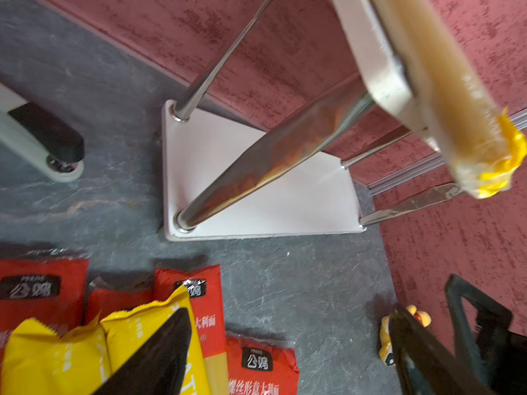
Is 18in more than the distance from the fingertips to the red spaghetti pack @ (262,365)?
Yes
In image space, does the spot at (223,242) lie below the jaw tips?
No
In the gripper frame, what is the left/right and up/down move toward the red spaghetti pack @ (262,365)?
1.4in to the left; 11.0in down
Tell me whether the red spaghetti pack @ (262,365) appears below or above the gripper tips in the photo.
Below
